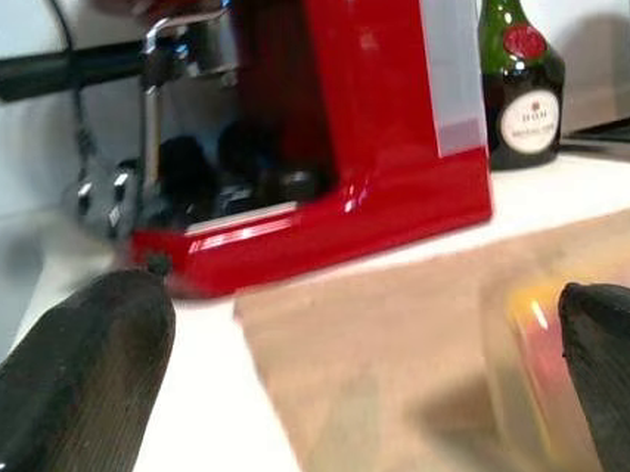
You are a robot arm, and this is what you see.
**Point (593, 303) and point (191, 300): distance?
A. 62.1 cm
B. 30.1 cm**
B. 30.1 cm

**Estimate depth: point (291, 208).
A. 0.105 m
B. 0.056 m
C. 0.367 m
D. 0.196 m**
C. 0.367 m

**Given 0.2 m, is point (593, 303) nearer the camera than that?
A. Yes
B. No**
A. Yes

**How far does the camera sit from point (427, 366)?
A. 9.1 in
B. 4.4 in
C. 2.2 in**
A. 9.1 in

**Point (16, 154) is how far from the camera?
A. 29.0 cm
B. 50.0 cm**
B. 50.0 cm

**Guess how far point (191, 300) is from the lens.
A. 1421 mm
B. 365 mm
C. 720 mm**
B. 365 mm

